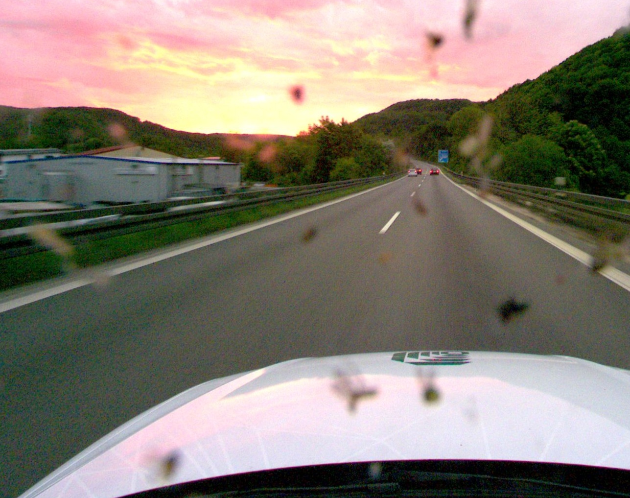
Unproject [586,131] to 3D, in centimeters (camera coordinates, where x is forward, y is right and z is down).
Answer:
(5751, 3699, -1531)

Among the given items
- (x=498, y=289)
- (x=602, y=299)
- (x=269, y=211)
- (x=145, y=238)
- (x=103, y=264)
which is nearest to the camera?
(x=602, y=299)

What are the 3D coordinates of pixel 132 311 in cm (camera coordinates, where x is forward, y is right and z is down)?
(621, -198, 65)

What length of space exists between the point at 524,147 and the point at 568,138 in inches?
300

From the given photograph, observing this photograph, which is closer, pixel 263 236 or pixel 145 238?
pixel 145 238

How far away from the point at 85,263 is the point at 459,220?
32.2 feet

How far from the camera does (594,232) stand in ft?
33.7

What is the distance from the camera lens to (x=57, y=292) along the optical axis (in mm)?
7456

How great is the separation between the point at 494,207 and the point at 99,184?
42263mm

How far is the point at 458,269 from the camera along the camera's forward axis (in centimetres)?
729

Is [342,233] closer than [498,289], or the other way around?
[498,289]

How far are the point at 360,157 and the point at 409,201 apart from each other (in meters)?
38.5

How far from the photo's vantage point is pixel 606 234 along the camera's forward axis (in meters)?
9.77

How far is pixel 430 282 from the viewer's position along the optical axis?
663 cm

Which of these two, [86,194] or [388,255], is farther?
[86,194]

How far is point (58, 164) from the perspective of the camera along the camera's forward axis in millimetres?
51111

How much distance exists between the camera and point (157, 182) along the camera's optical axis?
49135mm

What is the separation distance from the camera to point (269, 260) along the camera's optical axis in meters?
8.90

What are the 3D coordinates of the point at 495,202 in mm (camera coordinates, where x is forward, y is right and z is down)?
(21004, 8421, -1985)

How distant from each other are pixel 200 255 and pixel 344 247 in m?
2.72

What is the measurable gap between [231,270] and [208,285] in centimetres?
111

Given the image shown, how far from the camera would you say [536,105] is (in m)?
69.2

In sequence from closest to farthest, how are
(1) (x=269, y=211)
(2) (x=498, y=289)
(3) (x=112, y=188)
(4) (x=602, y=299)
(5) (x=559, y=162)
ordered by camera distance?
(4) (x=602, y=299), (2) (x=498, y=289), (1) (x=269, y=211), (3) (x=112, y=188), (5) (x=559, y=162)
